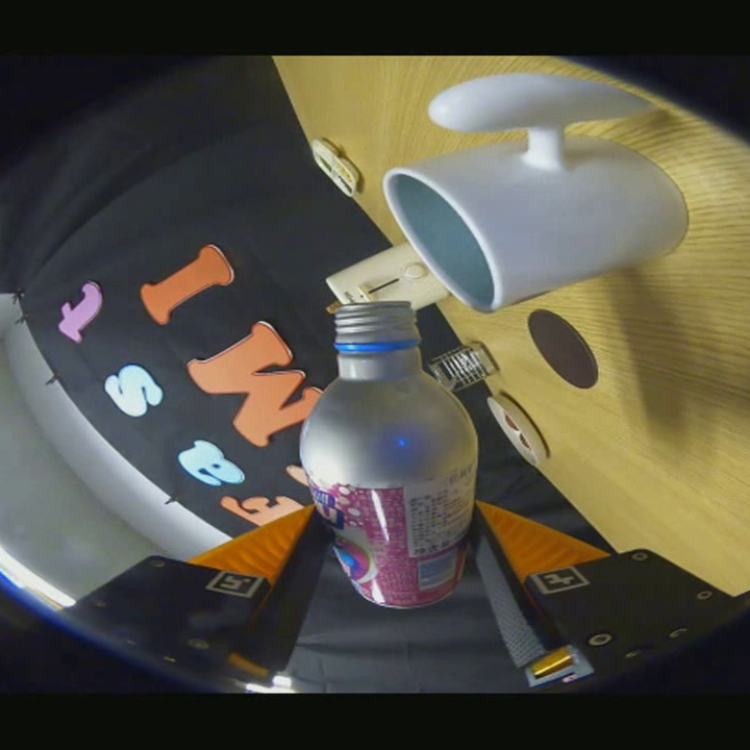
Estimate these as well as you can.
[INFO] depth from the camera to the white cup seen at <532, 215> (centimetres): 8.4
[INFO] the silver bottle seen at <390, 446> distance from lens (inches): 4.0
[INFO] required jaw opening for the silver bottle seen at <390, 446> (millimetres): 60
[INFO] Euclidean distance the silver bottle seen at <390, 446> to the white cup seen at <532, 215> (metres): 0.092
